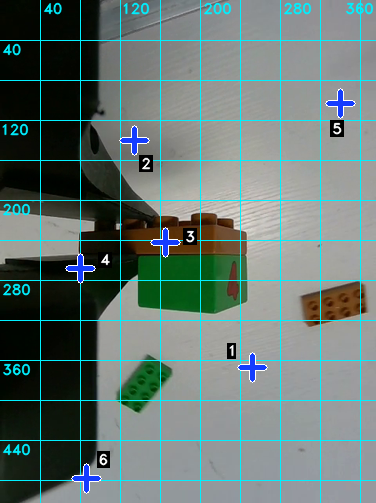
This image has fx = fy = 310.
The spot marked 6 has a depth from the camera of 379 mm.
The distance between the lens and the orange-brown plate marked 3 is 109 mm.
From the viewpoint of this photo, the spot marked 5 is 270 mm away.
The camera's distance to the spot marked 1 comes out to 342 mm.
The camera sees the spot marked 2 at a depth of 272 mm.
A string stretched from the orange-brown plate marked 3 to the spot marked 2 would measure 192 mm.
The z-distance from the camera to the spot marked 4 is 41 mm.
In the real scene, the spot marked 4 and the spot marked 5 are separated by 306 mm, point to point.
